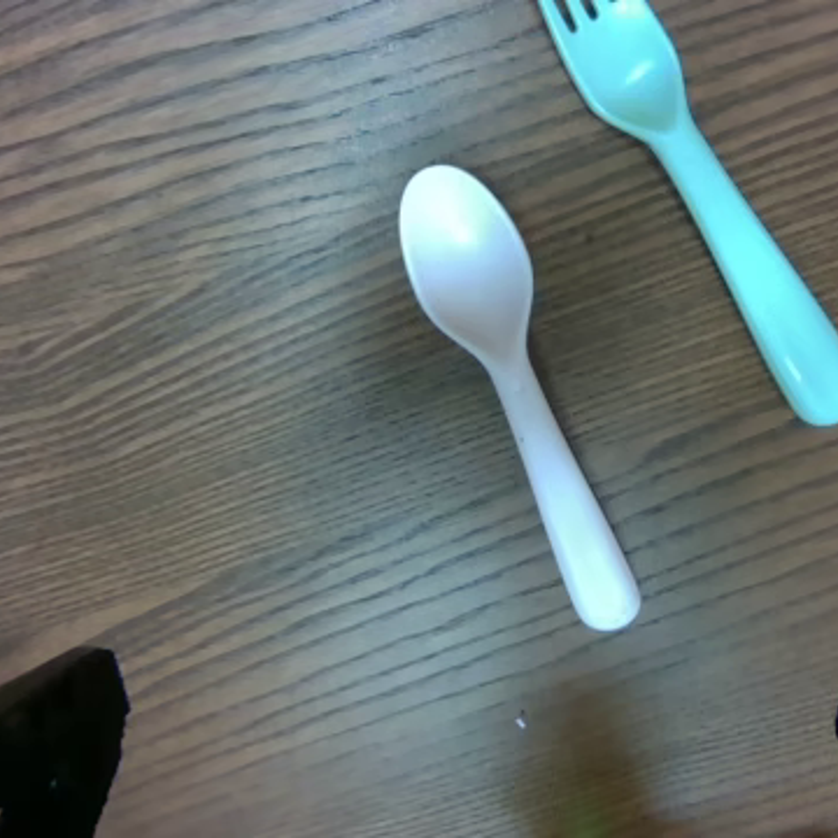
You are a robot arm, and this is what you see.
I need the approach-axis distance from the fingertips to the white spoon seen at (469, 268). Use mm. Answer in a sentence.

Looking down the gripper's axis, the fingertips are behind the white spoon by 129 mm.

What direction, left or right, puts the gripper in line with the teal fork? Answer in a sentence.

With the gripper as reference, the teal fork sits to the right.

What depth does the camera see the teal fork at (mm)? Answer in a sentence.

The teal fork appears at a camera distance of 190 mm.

